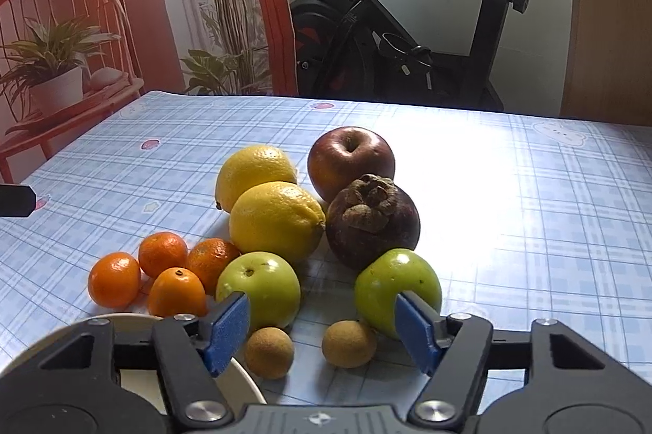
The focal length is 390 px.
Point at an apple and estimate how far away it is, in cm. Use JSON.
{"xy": [399, 271], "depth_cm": 19.4}
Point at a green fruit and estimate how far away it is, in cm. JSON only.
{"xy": [268, 281], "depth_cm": 20.5}
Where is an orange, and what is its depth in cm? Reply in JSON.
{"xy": [114, 281], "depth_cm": 23.3}
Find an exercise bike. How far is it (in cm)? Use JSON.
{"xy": [355, 51], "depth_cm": 112.8}
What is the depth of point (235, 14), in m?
1.00
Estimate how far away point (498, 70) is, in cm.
114.3
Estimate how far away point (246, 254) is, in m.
0.22
